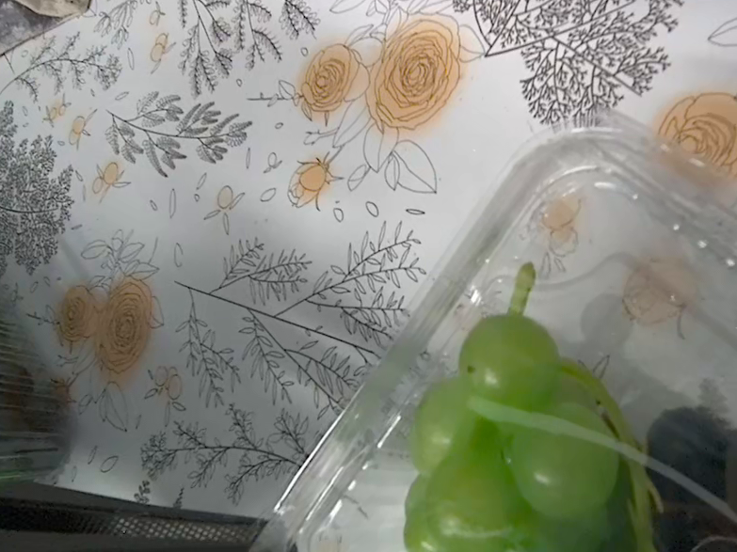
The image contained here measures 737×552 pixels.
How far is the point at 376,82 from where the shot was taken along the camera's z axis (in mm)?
240

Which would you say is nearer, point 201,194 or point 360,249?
point 360,249

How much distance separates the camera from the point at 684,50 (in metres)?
0.172

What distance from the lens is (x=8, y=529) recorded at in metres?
0.135

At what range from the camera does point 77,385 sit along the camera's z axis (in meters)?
0.316

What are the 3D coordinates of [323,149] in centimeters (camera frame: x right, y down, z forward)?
(-1.5, -4.5, 25.0)

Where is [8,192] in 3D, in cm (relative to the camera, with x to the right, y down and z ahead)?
(-20.4, -4.4, 39.9)

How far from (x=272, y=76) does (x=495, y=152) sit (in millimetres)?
117

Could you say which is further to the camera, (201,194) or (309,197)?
(201,194)

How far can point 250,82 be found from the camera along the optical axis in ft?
0.935

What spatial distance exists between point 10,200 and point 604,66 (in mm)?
342

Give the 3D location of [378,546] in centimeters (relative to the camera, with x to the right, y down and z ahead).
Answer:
(0.5, 8.1, 19.8)

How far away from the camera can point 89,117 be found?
14.18 inches

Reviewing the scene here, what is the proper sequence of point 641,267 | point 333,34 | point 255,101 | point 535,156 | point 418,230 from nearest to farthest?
point 641,267 → point 535,156 → point 418,230 → point 333,34 → point 255,101

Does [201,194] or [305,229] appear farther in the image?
[201,194]

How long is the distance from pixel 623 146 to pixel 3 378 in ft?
0.912

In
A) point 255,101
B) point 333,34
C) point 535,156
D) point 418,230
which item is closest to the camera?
point 535,156

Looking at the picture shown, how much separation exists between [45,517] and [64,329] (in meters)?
0.211

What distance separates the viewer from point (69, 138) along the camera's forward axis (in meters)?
0.369

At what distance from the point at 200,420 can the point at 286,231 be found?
0.259 ft

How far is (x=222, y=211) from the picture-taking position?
0.914ft

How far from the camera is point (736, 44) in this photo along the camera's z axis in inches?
6.45

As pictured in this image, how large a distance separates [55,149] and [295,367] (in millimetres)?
221
